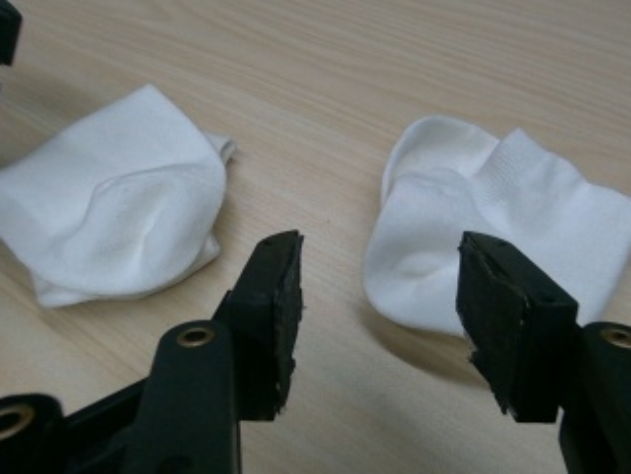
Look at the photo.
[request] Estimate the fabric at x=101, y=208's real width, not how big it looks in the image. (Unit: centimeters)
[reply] 8.9
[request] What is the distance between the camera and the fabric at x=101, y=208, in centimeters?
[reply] 14.5
